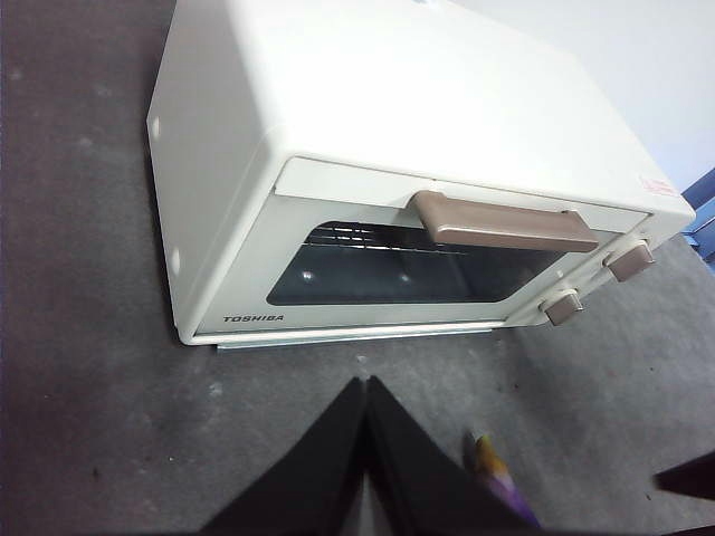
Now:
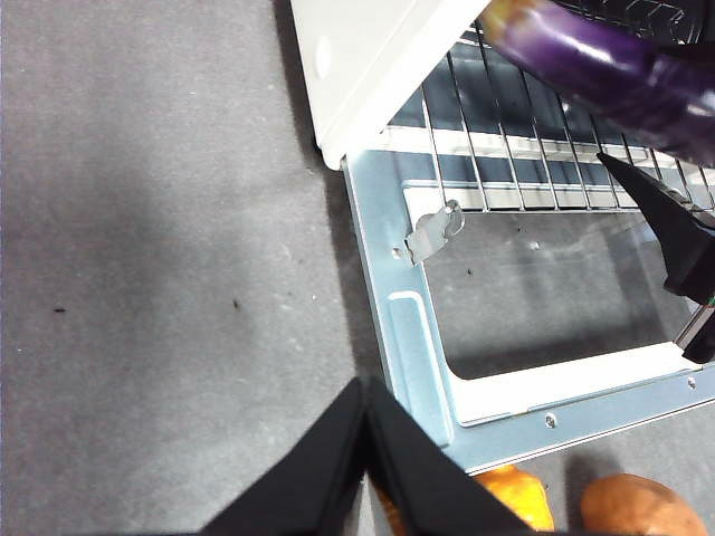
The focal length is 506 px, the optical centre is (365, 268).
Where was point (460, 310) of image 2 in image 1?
hidden
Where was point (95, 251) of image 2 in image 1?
out of view
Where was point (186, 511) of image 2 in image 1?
out of view
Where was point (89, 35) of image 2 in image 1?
out of view
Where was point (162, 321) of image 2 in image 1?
[25, 493]
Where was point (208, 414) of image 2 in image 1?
out of view
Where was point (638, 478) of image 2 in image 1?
out of view
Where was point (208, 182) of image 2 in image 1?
[79, 366]
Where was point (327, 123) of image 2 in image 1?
[180, 311]
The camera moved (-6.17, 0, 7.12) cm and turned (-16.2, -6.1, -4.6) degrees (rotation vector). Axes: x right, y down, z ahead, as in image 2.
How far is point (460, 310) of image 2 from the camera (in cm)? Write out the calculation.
In image 1: hidden, so can't triangulate
Depth: about 31.1 cm
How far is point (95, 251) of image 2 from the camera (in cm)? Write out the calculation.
In image 1: out of view, so can't triangulate
Depth: about 23.3 cm
